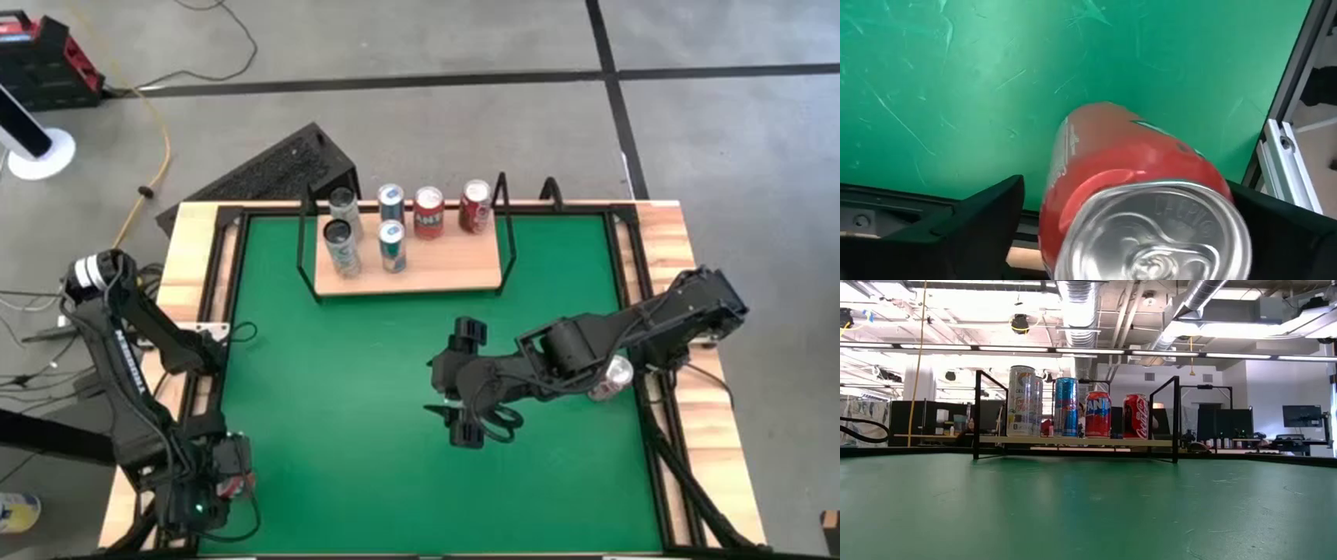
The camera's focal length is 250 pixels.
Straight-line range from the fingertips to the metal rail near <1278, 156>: 13 cm.
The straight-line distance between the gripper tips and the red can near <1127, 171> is 5 cm.
